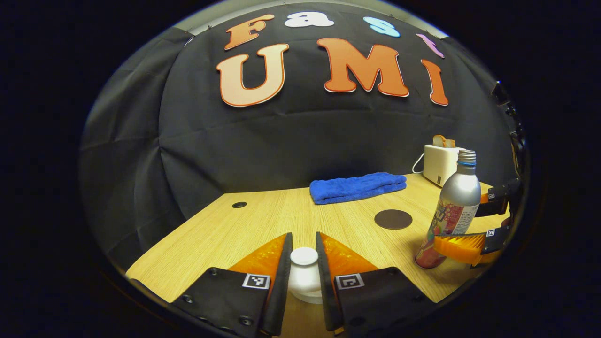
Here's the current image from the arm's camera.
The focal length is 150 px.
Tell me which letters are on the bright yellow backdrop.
The backdrop is black rather than yellow, and its letters spell "Fast UMI".
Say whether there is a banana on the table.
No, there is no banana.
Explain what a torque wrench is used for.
A torque wrench is used to tighten a bolt or nut to a specific torque.
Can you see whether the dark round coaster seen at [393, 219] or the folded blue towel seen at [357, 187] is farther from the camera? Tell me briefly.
That would be the folded blue towel.
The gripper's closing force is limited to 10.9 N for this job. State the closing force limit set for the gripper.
The closing force limit is 10.9 N.
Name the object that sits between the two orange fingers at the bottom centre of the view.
A small white container
